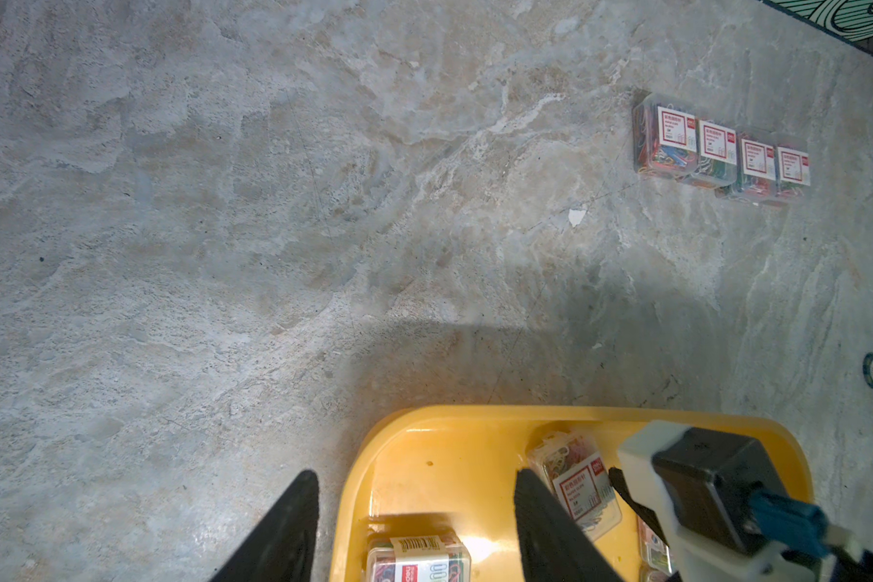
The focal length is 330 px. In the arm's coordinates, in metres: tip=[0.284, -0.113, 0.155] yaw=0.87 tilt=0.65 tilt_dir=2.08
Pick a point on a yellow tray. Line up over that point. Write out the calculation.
Yellow tray: at (442, 457)
Going straight down, the gripper lands at: (364, 399)
Offset right in the picture ≈ 0.056 m
Offset up in the picture ≈ -0.040 m
Picture right, in the arm's axes = (cos(yaw), sin(yaw)) = (cos(0.87), sin(0.87)) = (0.645, 0.764)
Picture up, in the arm's axes = (-sin(yaw), cos(yaw)) = (-0.764, 0.645)
Move = offset right * picture right + offset up * picture up = 0.056 * (0.645, 0.764) + (-0.040) * (-0.764, 0.645) = (0.067, 0.017) m
New position = tip + move = (0.284, -0.113) + (0.067, 0.017) = (0.351, -0.096) m
Distance to move = sqrt(0.067^2 + 0.017^2) = 0.069 m
Lined up before moving (within 0.02 m)? 0.069 >= 0.02, so no
